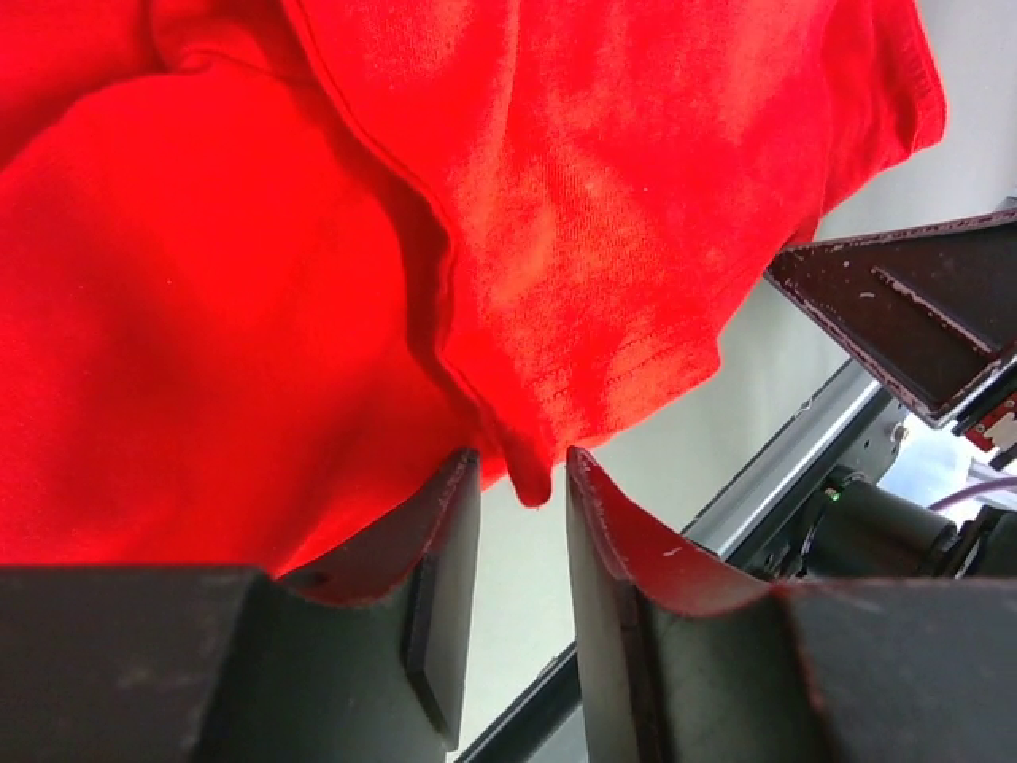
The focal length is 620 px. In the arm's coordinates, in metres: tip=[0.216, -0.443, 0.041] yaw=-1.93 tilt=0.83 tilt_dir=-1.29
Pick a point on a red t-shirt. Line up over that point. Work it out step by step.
Red t-shirt: at (556, 209)
Where the gripper would land: (520, 462)
Offset right in the picture: about 0.018 m
Offset up in the picture: about 0.057 m
Picture right, in the arm's axes = (cos(yaw), sin(yaw)) = (cos(-1.93), sin(-1.93)) = (-0.352, -0.936)
Picture up, in the arm's axes = (-sin(yaw), cos(yaw)) = (0.936, -0.352)
Move = offset right * picture right + offset up * picture up = 0.018 * (-0.352, -0.936) + 0.057 * (0.936, -0.352) = (0.047, -0.037) m
Target = tip + move = (0.216, -0.443) + (0.047, -0.037) = (0.263, -0.480) m
Distance to move = sqrt(0.047^2 + (-0.037)^2) = 0.060 m
Lined up already (within 0.02 m)? 0.060 >= 0.02, so no
